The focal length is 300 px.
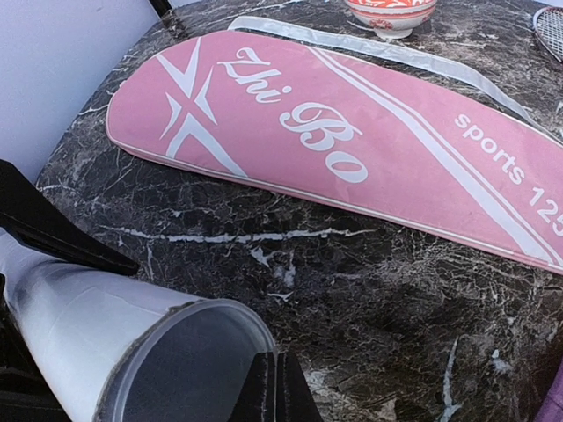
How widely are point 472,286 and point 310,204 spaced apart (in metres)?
0.136

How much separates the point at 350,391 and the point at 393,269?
0.282ft

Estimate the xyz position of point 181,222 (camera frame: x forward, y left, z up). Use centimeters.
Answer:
(26.4, 8.3, -1.0)

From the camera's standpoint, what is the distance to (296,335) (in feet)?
0.627

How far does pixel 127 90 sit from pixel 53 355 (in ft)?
1.380

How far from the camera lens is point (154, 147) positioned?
11.98 inches

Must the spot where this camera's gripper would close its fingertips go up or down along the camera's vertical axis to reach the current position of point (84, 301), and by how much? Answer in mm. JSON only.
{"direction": "up", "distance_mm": 25}

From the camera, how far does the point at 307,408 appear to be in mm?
61

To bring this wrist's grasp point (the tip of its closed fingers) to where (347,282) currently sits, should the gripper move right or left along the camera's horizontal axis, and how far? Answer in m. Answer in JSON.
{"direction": "right", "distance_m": 0.050}

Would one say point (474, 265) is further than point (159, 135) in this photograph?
No

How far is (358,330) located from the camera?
0.181 metres

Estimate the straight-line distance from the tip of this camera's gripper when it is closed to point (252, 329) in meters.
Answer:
0.015

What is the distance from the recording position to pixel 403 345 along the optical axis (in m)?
0.167

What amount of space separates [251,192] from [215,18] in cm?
40.3

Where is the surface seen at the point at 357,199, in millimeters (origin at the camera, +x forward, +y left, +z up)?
(213, -61, 9)

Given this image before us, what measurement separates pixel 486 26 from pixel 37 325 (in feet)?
1.621

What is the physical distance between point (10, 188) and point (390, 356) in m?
0.217

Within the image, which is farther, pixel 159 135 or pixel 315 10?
pixel 315 10

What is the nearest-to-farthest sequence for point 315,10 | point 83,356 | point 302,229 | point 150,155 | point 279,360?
point 83,356
point 279,360
point 302,229
point 150,155
point 315,10

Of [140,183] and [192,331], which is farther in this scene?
[140,183]

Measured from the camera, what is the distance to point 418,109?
0.727 ft

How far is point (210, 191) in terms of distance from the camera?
0.887 feet

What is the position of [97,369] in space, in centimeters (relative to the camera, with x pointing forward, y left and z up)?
(5.7, 4.2, -3.8)

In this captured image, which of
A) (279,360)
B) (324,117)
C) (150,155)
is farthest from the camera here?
(150,155)

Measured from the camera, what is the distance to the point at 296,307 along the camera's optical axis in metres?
0.200

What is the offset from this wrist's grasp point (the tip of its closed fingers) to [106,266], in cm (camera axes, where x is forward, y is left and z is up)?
(2.4, 7.3, 2.8)

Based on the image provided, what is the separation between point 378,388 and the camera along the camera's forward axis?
0.159m
